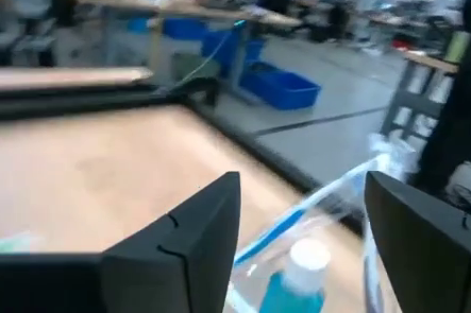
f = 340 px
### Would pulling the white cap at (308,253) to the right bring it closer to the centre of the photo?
No.

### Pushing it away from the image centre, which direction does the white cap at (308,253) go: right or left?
Right.

